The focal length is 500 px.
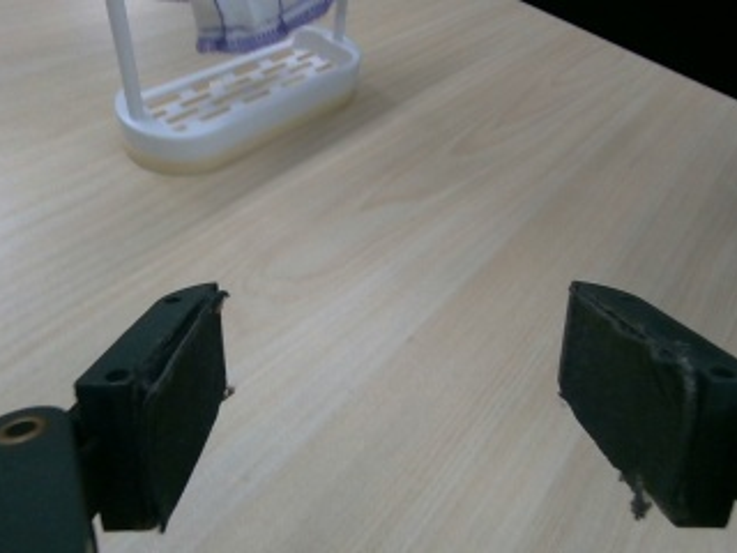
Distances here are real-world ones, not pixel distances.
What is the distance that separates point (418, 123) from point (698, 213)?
0.190 meters

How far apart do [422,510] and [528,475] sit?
0.151 feet

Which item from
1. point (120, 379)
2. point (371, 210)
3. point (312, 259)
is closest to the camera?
point (120, 379)

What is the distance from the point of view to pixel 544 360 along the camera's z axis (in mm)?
231

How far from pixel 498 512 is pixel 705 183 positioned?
290mm

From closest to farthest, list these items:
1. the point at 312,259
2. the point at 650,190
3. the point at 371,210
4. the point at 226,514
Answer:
1. the point at 226,514
2. the point at 312,259
3. the point at 371,210
4. the point at 650,190

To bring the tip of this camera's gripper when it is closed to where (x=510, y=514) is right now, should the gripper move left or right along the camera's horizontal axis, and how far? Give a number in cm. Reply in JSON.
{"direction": "right", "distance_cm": 4.6}

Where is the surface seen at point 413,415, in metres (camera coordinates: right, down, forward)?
(0.018, 0.056, 0.203)

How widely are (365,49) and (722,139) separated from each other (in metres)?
0.287

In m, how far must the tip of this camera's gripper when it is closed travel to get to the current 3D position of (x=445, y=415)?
0.107

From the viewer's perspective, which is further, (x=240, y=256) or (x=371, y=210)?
(x=371, y=210)

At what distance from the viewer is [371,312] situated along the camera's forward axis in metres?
0.232

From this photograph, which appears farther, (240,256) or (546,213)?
(546,213)

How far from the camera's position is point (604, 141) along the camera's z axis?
36.2 centimetres

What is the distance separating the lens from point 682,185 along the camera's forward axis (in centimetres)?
34.3

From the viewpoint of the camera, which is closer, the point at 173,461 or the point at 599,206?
the point at 173,461

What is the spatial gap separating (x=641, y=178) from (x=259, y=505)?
31.4 centimetres

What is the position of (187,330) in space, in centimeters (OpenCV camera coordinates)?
(-2.7, 0.8, 7.5)

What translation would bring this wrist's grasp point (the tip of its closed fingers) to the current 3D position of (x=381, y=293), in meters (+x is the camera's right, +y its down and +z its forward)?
(-0.001, 0.001, 0.126)

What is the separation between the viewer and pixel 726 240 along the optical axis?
1.022ft

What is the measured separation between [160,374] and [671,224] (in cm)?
33.1

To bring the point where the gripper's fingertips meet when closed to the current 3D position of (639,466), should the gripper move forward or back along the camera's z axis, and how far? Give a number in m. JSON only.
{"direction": "back", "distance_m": 0.038}

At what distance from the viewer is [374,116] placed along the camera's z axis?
33.5cm

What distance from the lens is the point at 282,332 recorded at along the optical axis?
217 millimetres

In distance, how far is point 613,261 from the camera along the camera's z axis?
0.282 metres

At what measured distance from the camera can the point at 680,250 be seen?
299mm

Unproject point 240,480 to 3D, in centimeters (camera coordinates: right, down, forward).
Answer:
(-4.5, 7.2, 17.5)
